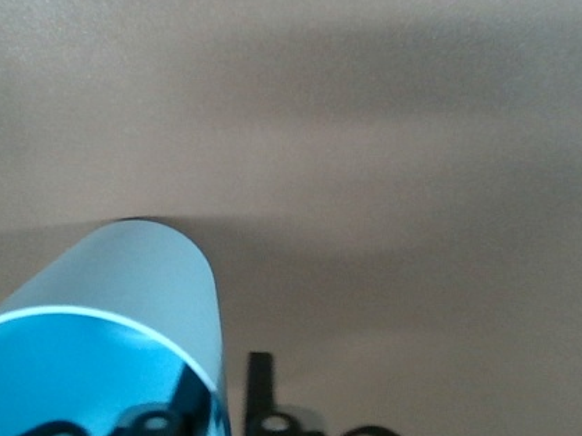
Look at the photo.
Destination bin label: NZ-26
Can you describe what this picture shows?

A light-blue cup lies on a plain greyish-beige surface at the lower left, with black gripper parts along the bottom edge.

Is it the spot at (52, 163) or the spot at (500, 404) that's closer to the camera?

spot at (52, 163)

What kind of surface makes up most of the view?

A plain, smooth greyish-beige surface

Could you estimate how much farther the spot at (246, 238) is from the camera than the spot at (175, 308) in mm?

65

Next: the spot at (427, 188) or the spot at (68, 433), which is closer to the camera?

spot at (68, 433)

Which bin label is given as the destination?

NZ-26

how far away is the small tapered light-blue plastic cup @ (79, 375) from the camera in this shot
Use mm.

188

